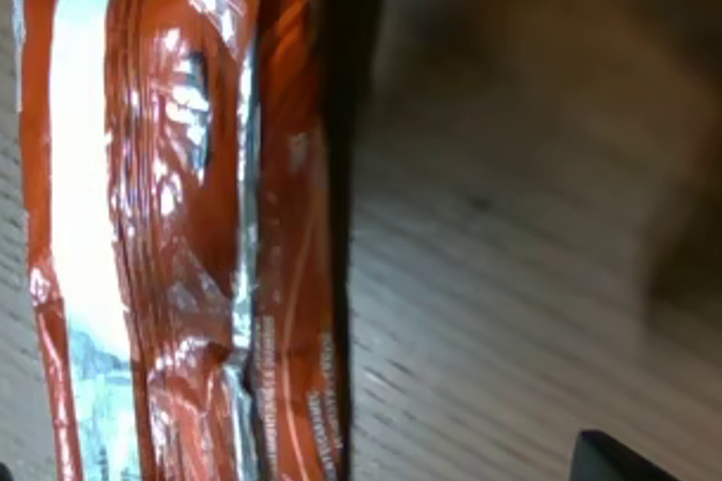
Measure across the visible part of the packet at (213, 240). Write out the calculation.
Actual span ~ 4.3 cm
Edges: (29, 258), (328, 230)
Apparent span = sqrt((328 - 29)**2 + (258 - 230)**2) = 300 px
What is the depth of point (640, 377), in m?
0.116
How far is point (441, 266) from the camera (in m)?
0.118
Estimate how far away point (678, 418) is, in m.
0.117
